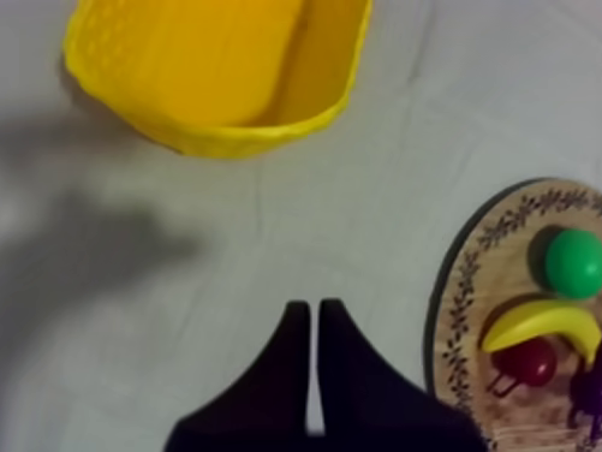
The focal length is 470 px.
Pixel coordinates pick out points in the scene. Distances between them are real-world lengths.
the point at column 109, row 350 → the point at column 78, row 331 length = 1.2 inches
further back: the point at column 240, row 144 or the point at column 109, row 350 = the point at column 109, row 350
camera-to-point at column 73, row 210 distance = 14.2 inches
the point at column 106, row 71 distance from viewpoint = 12.4 inches
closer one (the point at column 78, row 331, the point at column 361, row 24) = the point at column 361, row 24
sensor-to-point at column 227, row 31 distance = 15.8 inches
